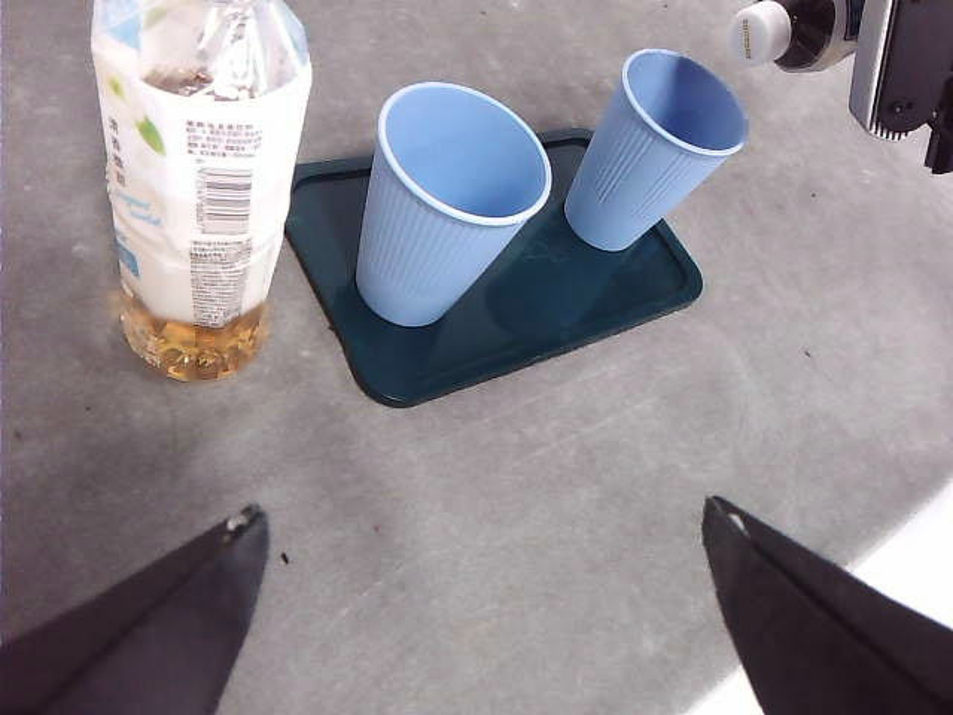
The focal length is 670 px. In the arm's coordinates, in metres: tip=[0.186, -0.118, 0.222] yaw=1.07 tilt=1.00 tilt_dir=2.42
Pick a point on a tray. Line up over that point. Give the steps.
Tray: pixel (554, 294)
Where the gripper would land: (338, 696)
Offset right in the image ≈ 0.107 m
Offset up in the image ≈ 0.232 m
Image right, in the arm's axes = (cos(yaw), sin(yaw)) = (cos(1.07), sin(1.07)) = (0.480, 0.877)
Image up, in the arm's axes = (-sin(yaw), cos(yaw)) = (-0.877, 0.480)
Move = offset right * image right + offset up * image up = 0.107 * (0.480, 0.877) + 0.232 * (-0.877, 0.480) = (-0.152, 0.205) m
Target = tip + move = (0.186, -0.118) + (-0.152, 0.205) = (0.034, 0.087) m
Distance to move = sqrt((-0.152)^2 + 0.205^2) = 0.255 m
Lined up to begin with (within 0.02 m)? 0.255 >= 0.02, so no
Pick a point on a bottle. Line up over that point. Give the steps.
Bottle: pixel (203, 81)
Where the gripper would land: (338, 696)
Offset right in the image ≈ -0.077 m
Offset up in the image ≈ 0.128 m
Image right, in the arm's axes = (cos(yaw), sin(yaw)) = (cos(1.07), sin(1.07)) = (0.480, 0.877)
Image up, in the arm's axes = (-sin(yaw), cos(yaw)) = (-0.877, 0.480)
Move = offset right * image right + offset up * image up = -0.077 * (0.480, 0.877) + 0.128 * (-0.877, 0.480) = (-0.149, -0.006) m
Target = tip + move = (0.186, -0.118) + (-0.149, -0.006) = (0.037, -0.124) m
Distance to move = sqrt((-0.149)^2 + (-0.006)^2) = 0.149 m
Lined up to begin with (within 0.02 m)? 0.149 >= 0.02, so no
